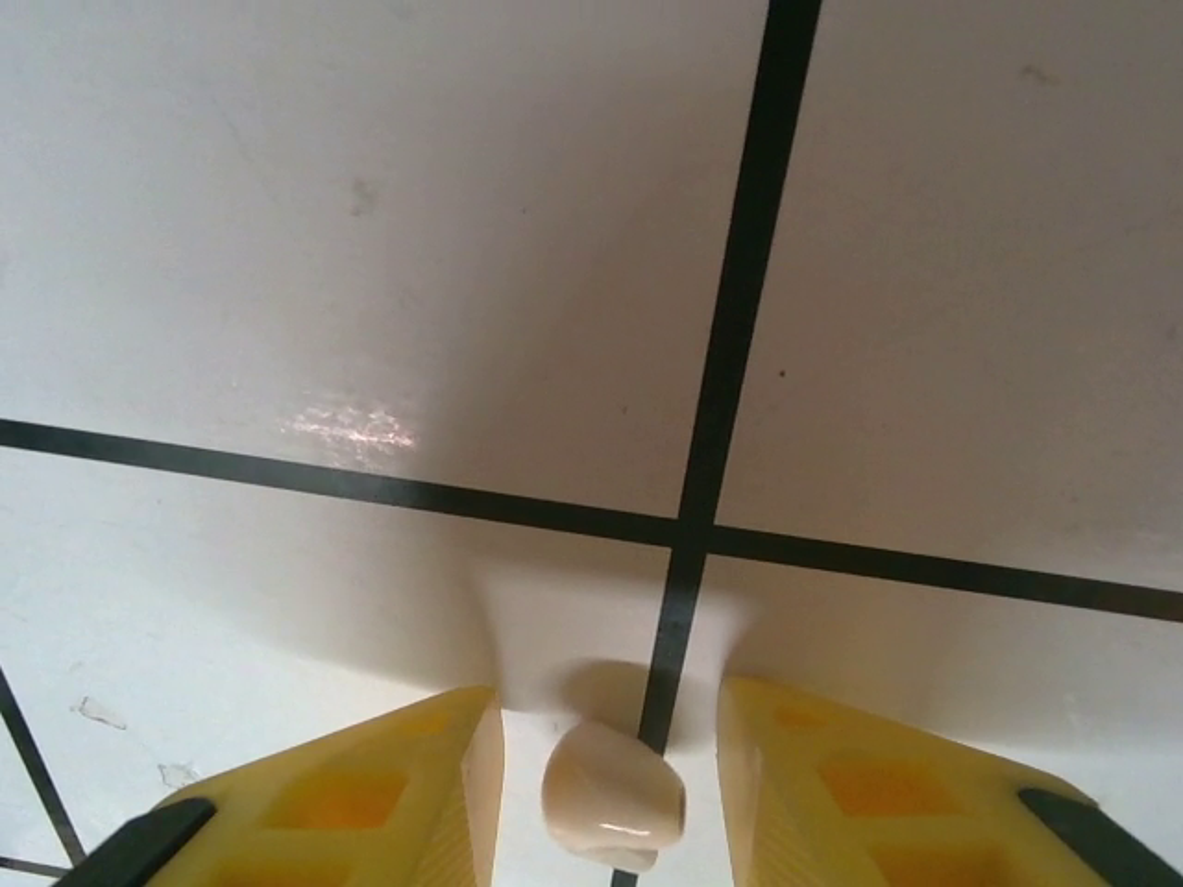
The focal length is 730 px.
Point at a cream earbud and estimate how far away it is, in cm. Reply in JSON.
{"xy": [614, 799], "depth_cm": 9.1}
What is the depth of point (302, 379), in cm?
7.8
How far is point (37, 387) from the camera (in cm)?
8.3
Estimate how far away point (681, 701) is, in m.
0.095
